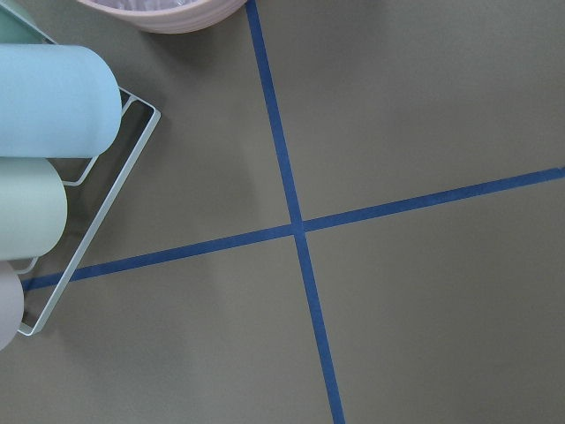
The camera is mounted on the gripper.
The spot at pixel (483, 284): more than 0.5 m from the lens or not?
No.
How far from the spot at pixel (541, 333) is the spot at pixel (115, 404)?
0.378 m.
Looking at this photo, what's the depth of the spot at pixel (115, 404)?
0.363 m.
